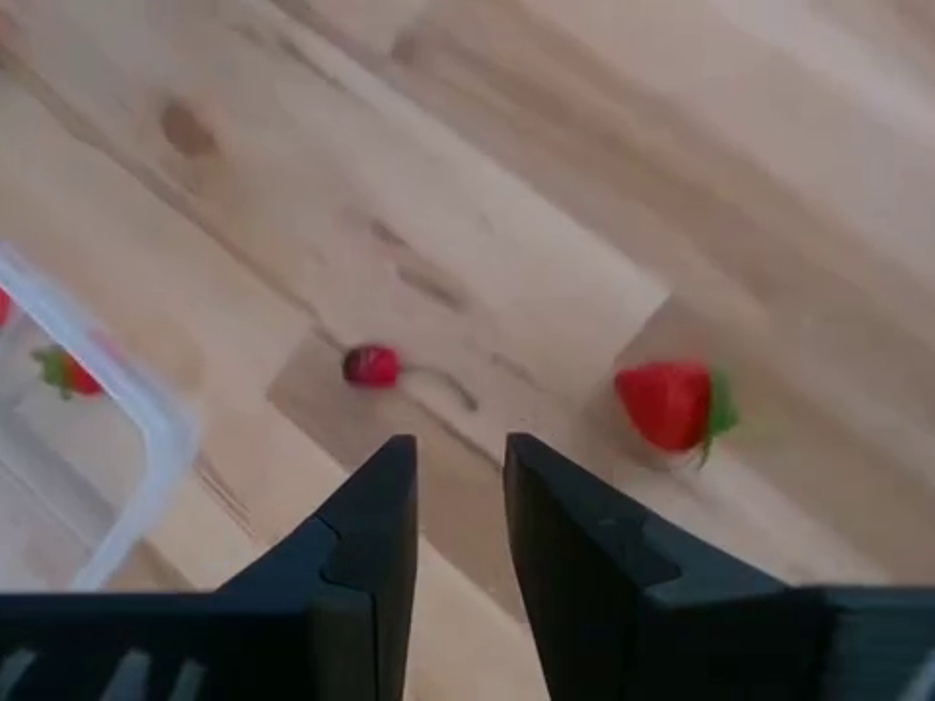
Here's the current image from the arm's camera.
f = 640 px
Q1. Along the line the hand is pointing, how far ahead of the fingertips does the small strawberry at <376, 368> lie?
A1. 13.0 cm forward.

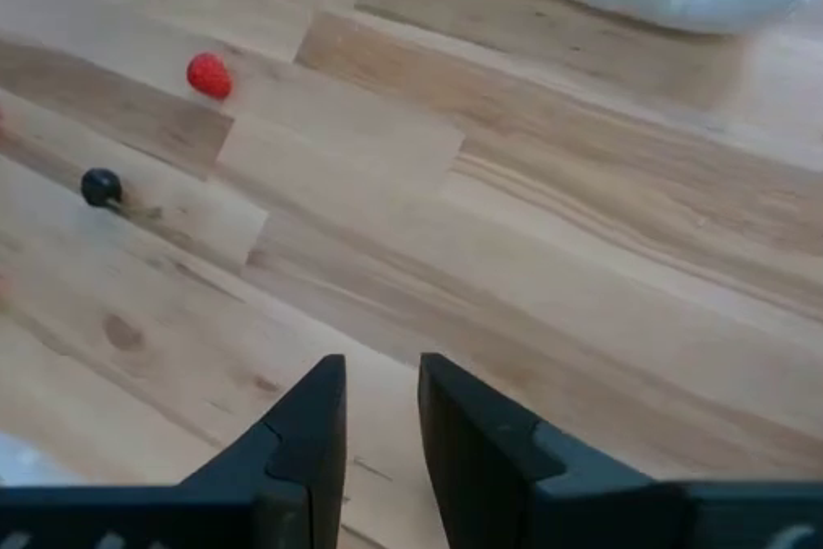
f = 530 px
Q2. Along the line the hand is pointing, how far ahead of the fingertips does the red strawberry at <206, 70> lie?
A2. 25.4 cm forward.

